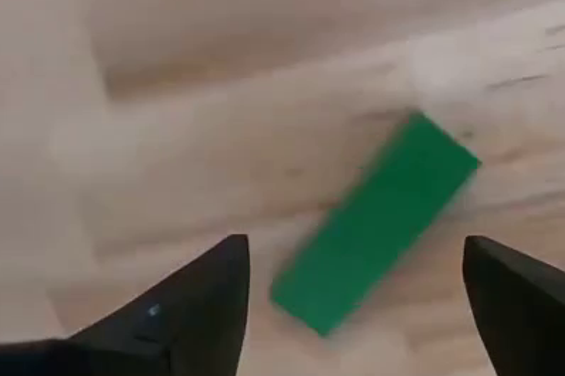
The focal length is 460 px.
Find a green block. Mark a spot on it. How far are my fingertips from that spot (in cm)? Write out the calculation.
Where the fingertips would meet: at (370, 253), depth ≈ 10.9 cm
Green block: at (420, 172), depth ≈ 14.6 cm
Ahead = object depth − fingertip depth = 14.6 − 10.9 = 3.7 cm
Right of the fingertips ≈ 1.9 cm
Down from the fingertips ≈ -1.9 cm
Straight-line distance = √(ahead² + right² + down²) = √(3.7² + 1.9² + (-1.9)²) = 4.6 cm
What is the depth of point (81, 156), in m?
0.15
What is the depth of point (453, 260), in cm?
15.6
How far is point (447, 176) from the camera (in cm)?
14.6
